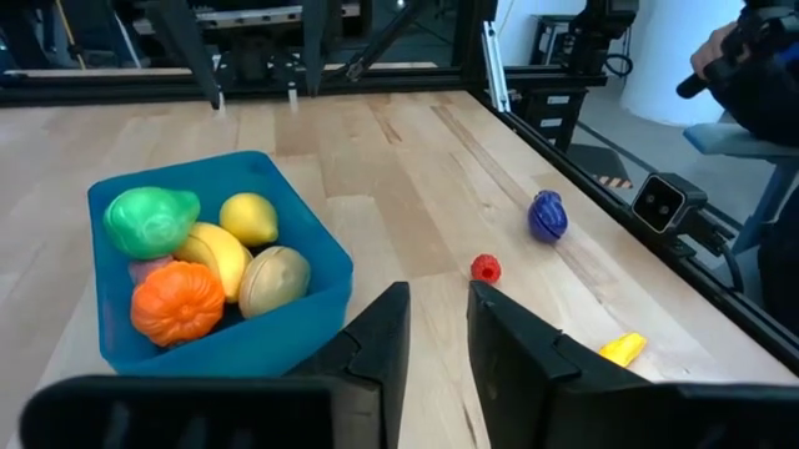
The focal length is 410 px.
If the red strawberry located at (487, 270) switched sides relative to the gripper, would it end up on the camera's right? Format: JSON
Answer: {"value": "no"}
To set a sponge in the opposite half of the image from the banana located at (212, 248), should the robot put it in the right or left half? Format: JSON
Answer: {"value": "right"}
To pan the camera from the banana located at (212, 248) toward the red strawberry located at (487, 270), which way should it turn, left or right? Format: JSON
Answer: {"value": "right"}
